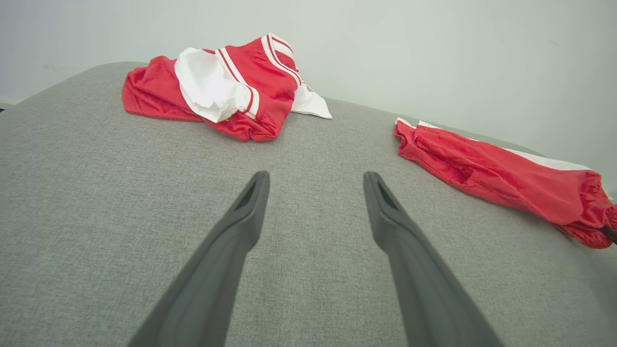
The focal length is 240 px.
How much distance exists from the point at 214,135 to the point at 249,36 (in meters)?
0.366

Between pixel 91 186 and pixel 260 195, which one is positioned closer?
pixel 260 195

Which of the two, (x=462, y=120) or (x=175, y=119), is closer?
(x=175, y=119)

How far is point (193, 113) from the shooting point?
0.914 feet

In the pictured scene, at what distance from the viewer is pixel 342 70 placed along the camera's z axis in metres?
0.595

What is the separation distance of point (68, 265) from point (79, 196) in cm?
6.0

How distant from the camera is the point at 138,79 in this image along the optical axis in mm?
283

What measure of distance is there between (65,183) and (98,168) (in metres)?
0.026

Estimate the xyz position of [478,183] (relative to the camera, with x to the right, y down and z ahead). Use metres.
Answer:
(0.217, 0.024, 0.296)

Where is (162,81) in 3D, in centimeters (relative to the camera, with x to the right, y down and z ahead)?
(-17.9, -10.1, 28.0)

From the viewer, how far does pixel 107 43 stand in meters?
0.522

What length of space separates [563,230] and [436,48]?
0.462m

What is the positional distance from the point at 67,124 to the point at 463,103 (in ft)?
2.722

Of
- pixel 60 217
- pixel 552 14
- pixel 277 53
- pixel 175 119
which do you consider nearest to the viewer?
pixel 60 217

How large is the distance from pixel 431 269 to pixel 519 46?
778mm

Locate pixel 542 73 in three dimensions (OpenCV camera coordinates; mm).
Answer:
(631, -249, 607)

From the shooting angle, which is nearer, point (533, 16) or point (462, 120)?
point (533, 16)

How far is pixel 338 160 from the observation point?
0.297 metres

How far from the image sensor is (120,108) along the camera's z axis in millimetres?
278

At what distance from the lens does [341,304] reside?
18.1 cm

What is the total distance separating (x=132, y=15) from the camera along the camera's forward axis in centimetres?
49.0

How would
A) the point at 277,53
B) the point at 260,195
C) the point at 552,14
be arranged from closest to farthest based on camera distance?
the point at 260,195 < the point at 277,53 < the point at 552,14

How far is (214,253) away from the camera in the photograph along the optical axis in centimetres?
6.5
